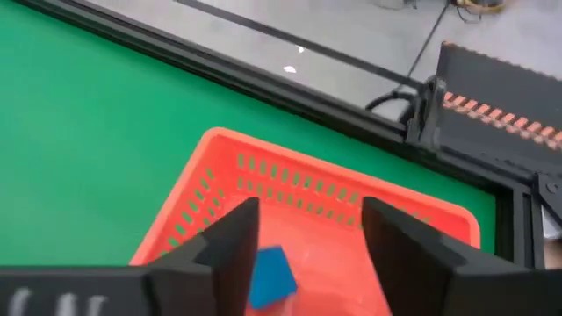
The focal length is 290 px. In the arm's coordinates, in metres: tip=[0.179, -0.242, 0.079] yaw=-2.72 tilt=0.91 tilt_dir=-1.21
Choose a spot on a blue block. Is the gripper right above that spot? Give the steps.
Blue block: at (270, 274)
Going straight down, the gripper lands at: (288, 258)
Offset right in the picture ≈ -0.012 m
Offset up in the picture ≈ -0.012 m
Picture right, in the arm's axes = (cos(yaw), sin(yaw)) = (cos(-2.72), sin(-2.72)) = (-0.912, -0.409)
Picture up, in the arm's axes = (-sin(yaw), cos(yaw)) = (0.409, -0.912)
Move = offset right × picture right + offset up × picture up = -0.012 × (-0.912, -0.409) + (-0.012) × (0.409, -0.912) = (0.006, 0.016) m
New position = tip + move = (0.179, -0.242) + (0.006, 0.016) = (0.185, -0.226) m
Length of the move = √(0.006² + 0.016²) = 0.017 m
Lined up (within 0.02 m)? 0.017 < 0.02, so yes
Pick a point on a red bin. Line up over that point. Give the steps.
Red bin: at (219, 190)
Going straight down, the gripper lands at: (288, 258)
Offset right in the picture ≈ -0.045 m
Offset up in the picture ≈ 0.037 m
Picture right, in the arm's axes = (cos(yaw), sin(yaw)) = (cos(-2.72), sin(-2.72)) = (-0.912, -0.409)
Picture up, in the arm's axes = (-sin(yaw), cos(yaw)) = (0.409, -0.912)
Move = offset right × picture right + offset up × picture up = -0.045 × (-0.912, -0.409) + 0.037 × (0.409, -0.912) = (0.056, -0.015) m
New position = tip + move = (0.179, -0.242) + (0.056, -0.015) = (0.235, -0.257) m
Length of the move = √(0.056² + (-0.015)²) = 0.058 m
Already lined up (within 0.02 m)? 0.058 ≥ 0.02, so no
